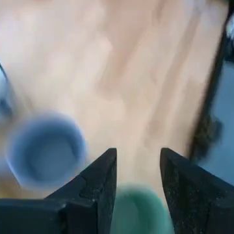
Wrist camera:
**In image space from the wrist cam, does the gripper go up or down toward the green mug at pixel [133, 208]?**
Down.

**How far must I push the gripper forward so the fingertips line up with the green mug at pixel [133, 208]?**
0.183 m.

